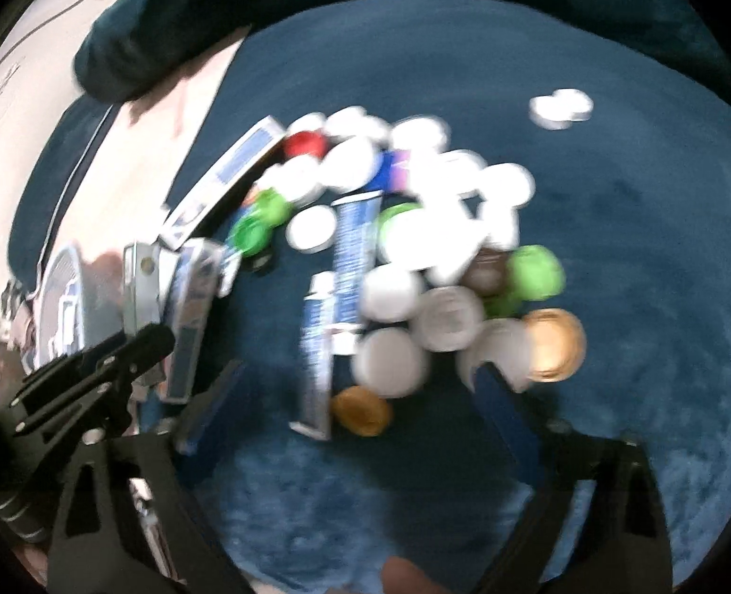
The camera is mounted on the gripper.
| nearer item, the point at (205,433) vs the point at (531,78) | the point at (205,433) |
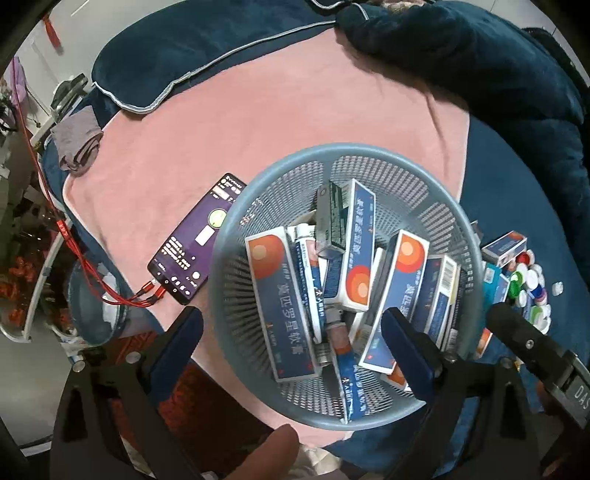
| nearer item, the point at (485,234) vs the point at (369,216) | the point at (369,216) |
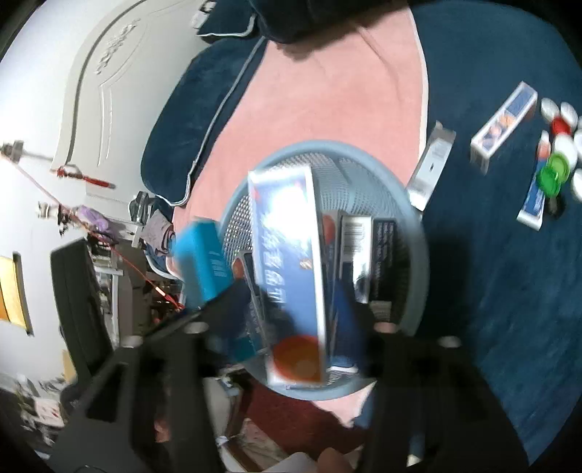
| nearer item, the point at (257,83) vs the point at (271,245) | the point at (271,245) |
